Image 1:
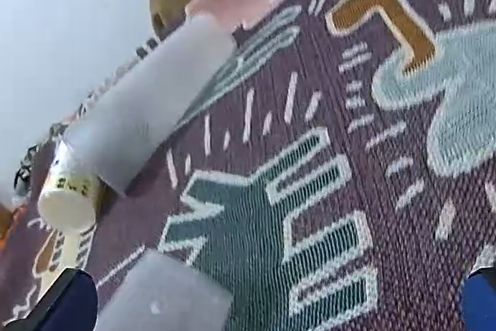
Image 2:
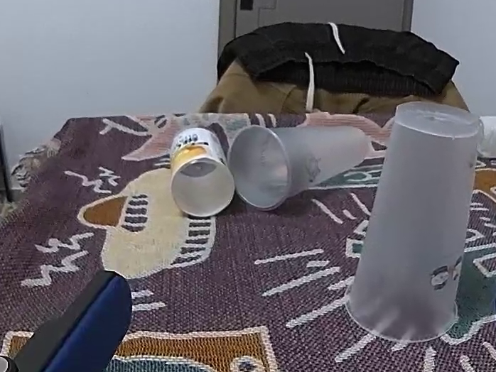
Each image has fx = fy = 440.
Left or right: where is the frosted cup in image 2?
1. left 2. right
2.
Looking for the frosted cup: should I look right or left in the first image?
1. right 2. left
2.
